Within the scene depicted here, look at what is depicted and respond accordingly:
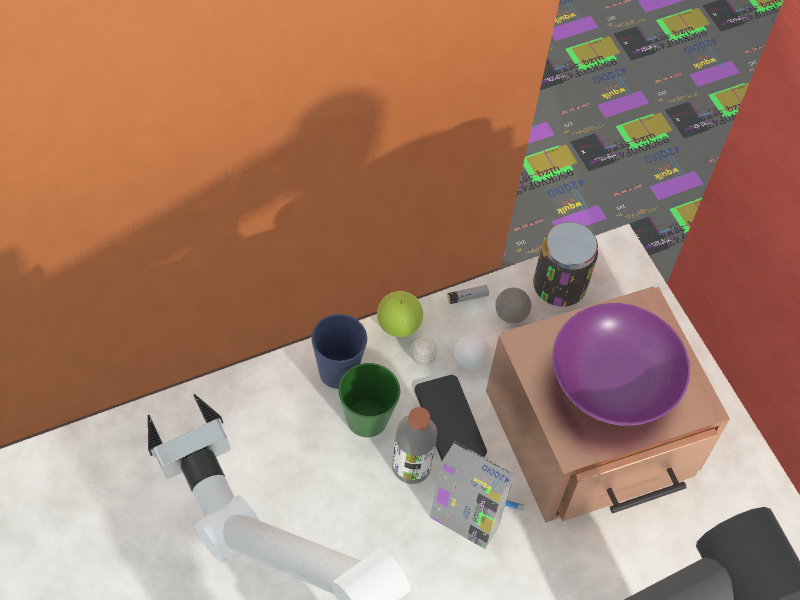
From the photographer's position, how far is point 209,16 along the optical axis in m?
2.05

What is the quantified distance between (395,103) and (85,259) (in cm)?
58.3

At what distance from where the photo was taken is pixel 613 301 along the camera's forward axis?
6.900 ft

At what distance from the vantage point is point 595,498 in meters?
2.05

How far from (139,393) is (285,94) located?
2.792 ft

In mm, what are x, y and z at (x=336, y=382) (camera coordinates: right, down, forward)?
(-96, 125, 2172)

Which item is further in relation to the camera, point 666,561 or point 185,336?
point 185,336

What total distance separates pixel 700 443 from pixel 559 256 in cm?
36.8

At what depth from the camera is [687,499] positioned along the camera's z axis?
2134mm

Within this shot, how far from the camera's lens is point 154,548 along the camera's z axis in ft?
6.71

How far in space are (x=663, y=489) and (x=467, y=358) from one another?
0.36m

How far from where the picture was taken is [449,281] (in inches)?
119.44

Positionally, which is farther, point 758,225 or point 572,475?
point 758,225

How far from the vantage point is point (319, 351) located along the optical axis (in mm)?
2176

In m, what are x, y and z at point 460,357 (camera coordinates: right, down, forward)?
(0.093, 0.088, 2.194)

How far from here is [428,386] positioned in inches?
86.53

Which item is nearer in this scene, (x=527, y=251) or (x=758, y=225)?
(x=758, y=225)
